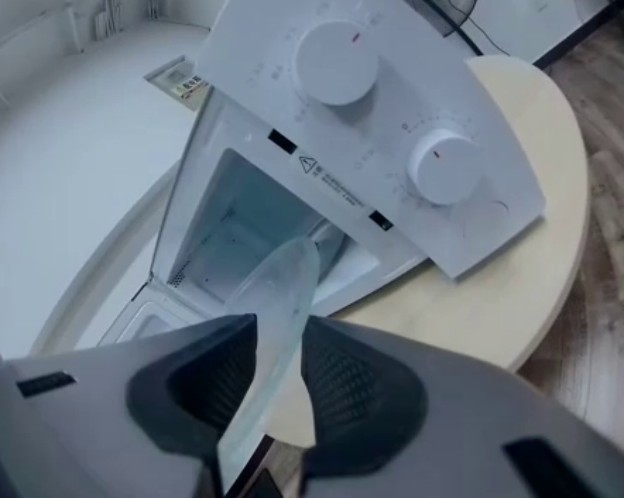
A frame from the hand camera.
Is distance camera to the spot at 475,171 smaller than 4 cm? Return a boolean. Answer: False
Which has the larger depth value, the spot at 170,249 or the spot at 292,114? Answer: The spot at 170,249, I'd say.
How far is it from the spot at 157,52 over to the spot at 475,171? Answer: Approximately 218.4 cm.
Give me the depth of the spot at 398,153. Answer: Maybe 11.0 cm.
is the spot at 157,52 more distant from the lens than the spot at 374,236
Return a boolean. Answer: True
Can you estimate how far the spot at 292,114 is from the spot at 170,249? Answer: roughly 23.8 cm
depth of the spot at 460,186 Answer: Approximately 10.5 cm.
